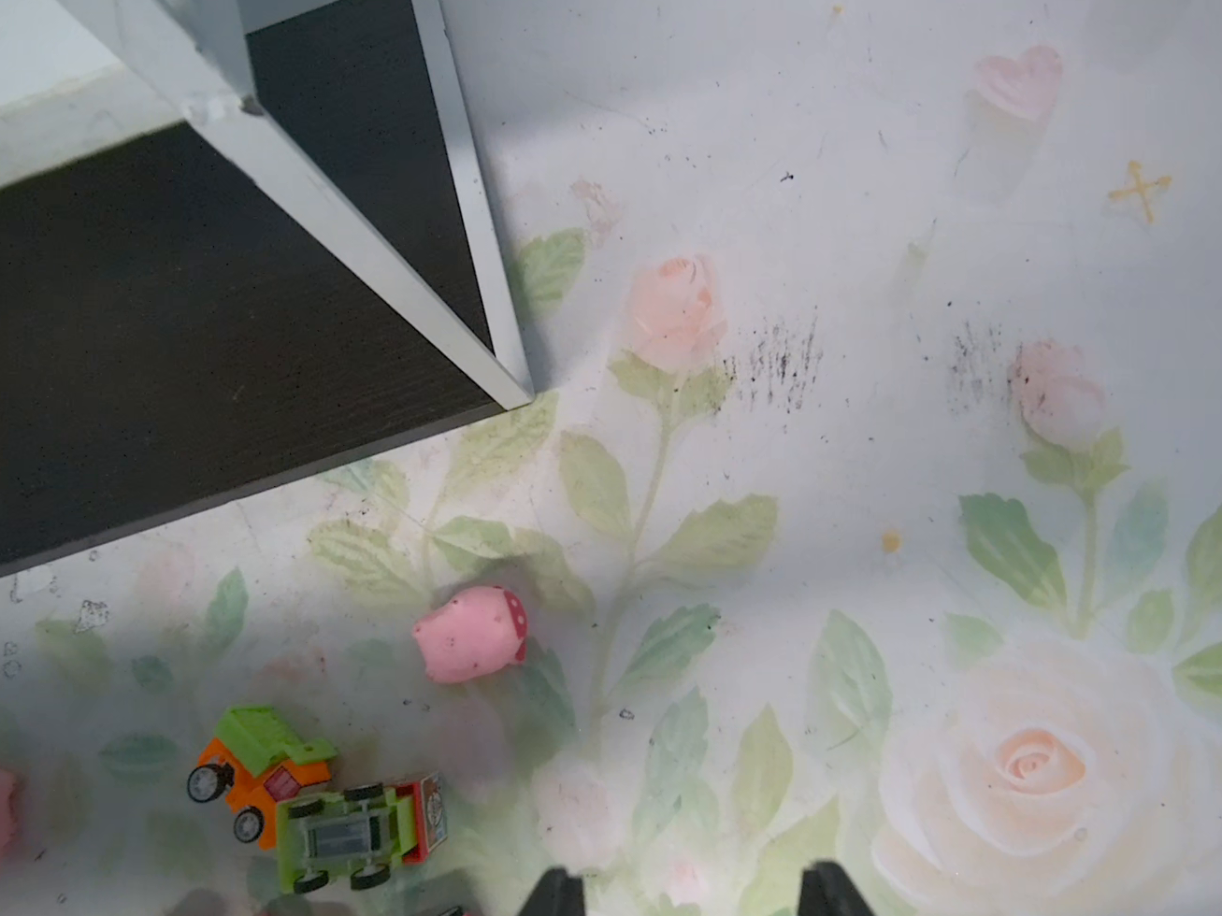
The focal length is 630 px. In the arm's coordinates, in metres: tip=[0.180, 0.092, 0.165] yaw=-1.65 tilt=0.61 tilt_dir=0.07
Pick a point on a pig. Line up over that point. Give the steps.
Pig: pixel (470, 637)
Going straight down, the gripper lands at: (718, 723)
Error right in the image: about -0.092 m
Error up in the image: about 0.032 m
Image right, in the arm's axes = (cos(yaw), sin(yaw)) = (cos(-1.65), sin(-1.65)) = (-0.079, -0.997)
Image up, in the arm's axes = (-sin(yaw), cos(yaw)) = (0.997, -0.079)
Move = error right * image right + error up * image up = -0.092 * (-0.079, -0.997) + 0.032 * (0.997, -0.079) = (0.039, 0.089) m
Goal = tip + move = (0.180, 0.092) + (0.039, 0.089) = (0.219, 0.181) m
Distance to move = sqrt(0.039^2 + 0.089^2) = 0.097 m
Lined up to begin with (within 0.02 m)? 0.097 >= 0.02, so no
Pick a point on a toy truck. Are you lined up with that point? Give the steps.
Toy truck: pixel (265, 765)
Going straight down, the gripper lands at: (718, 723)
Error right in the image: about -0.172 m
Error up in the image: about -0.015 m
Image right, in the arm's axes = (cos(yaw), sin(yaw)) = (cos(-1.65), sin(-1.65)) = (-0.079, -0.997)
Image up, in the arm's axes = (-sin(yaw), cos(yaw)) = (0.997, -0.079)
Move = error right * image right + error up * image up = -0.172 * (-0.079, -0.997) + (-0.015) * (0.997, -0.079) = (-0.001, 0.173) m
Goal = tip + move = (0.180, 0.092) + (-0.001, 0.173) = (0.179, 0.265) m
Distance to move = sqrt((-0.001)^2 + 0.173^2) = 0.173 m
Lined up (within 0.02 m)? 0.173 >= 0.02, so no
